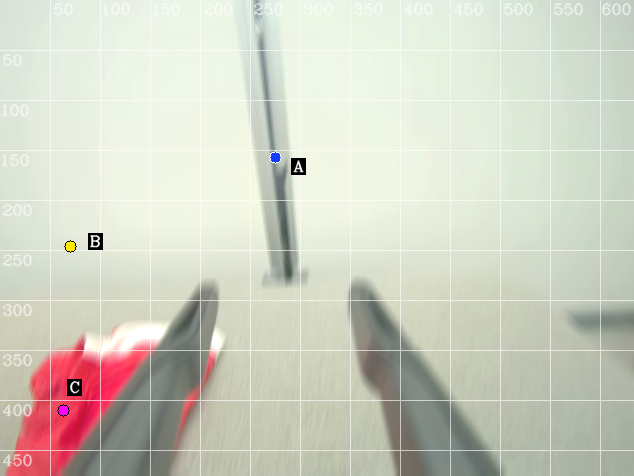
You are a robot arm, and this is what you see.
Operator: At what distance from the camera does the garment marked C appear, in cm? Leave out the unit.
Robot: 22.8
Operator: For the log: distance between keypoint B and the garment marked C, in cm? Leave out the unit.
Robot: 67.4
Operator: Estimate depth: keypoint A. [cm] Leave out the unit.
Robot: 73.1
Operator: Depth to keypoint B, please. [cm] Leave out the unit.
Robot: 74.6
